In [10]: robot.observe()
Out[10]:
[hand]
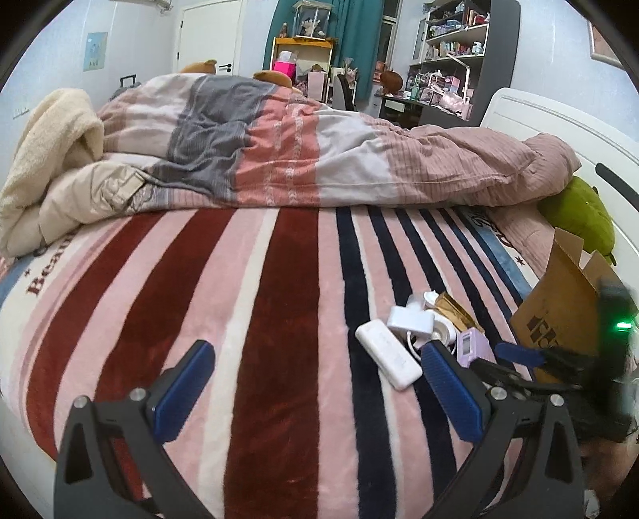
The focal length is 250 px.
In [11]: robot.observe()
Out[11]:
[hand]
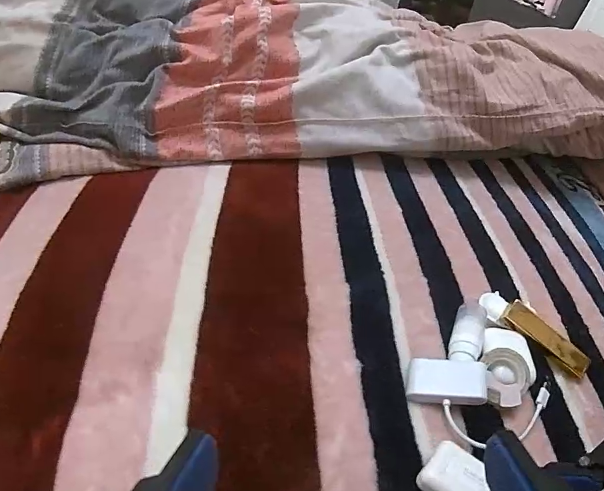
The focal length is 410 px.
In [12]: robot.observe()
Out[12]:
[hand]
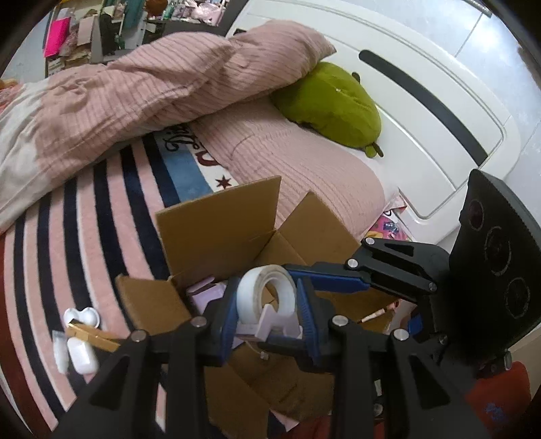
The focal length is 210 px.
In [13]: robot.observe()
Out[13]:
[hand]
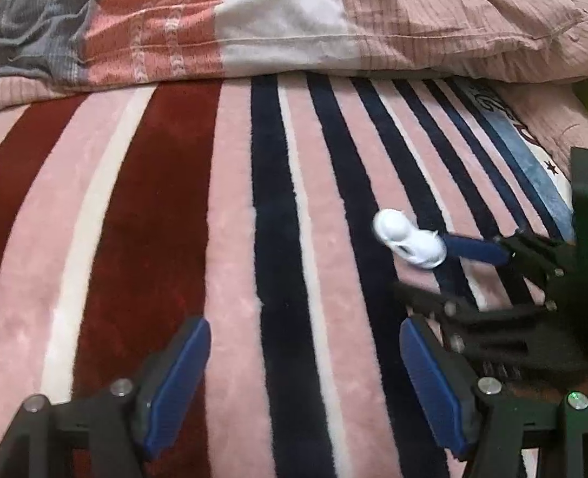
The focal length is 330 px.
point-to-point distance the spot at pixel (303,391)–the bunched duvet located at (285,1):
381mm
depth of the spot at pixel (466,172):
332mm
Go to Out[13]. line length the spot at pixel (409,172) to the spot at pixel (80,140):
309mm
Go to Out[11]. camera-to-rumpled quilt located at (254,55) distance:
424mm
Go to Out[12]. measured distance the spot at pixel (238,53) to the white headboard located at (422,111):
535mm
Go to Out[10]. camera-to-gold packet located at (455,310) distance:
280mm
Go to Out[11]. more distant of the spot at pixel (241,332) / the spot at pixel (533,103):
the spot at pixel (533,103)
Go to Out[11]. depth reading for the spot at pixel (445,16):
1452mm
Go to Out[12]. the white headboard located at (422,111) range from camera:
420mm
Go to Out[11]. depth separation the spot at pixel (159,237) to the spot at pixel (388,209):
83mm
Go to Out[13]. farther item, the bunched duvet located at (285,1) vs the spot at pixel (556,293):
the bunched duvet located at (285,1)
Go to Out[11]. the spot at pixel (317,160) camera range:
470mm
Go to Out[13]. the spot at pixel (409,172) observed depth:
306mm
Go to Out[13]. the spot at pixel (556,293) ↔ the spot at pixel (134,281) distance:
247mm
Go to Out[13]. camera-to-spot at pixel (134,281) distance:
182mm
